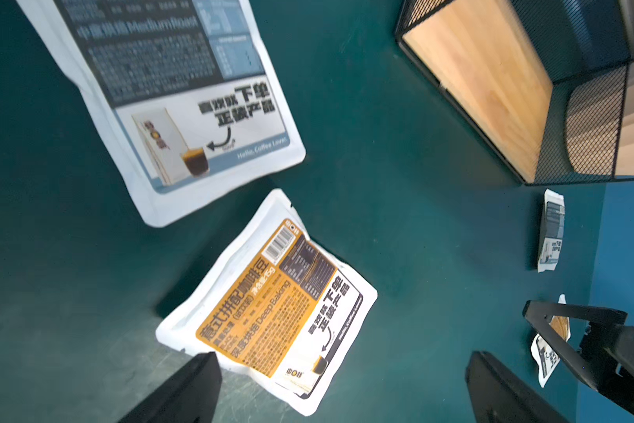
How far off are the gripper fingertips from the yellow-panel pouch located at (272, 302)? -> 8.2 cm
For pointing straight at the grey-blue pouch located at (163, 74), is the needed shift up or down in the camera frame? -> Up
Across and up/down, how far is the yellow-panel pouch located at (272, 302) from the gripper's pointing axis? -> 4.4 cm left / 3.8 cm down
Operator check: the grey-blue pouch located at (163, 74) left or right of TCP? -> Left
